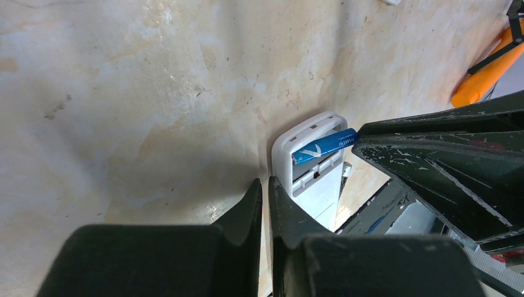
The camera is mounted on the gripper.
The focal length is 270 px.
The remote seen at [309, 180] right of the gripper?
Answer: Yes.
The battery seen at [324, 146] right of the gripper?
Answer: Yes.
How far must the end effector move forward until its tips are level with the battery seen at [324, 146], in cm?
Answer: 1.6 centimetres.
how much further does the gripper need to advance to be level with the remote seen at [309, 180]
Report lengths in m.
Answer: 0.009 metres.
